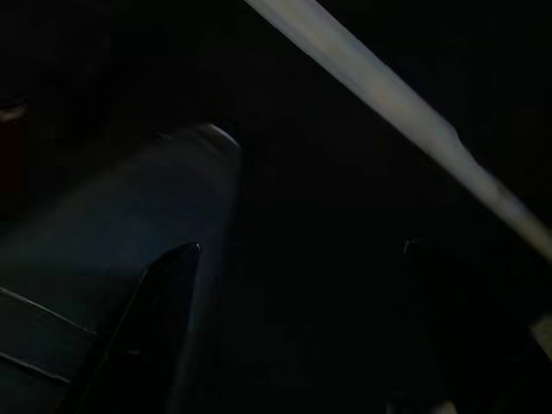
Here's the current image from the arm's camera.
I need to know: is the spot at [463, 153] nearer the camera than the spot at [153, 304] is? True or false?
False
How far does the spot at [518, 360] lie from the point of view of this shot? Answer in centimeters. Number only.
6.7
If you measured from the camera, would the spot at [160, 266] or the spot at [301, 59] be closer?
spot at [160, 266]
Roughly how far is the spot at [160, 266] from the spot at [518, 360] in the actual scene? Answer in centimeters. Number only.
8.1
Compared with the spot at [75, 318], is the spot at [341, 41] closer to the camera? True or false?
False
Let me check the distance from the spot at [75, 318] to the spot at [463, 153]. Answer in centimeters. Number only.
58.8
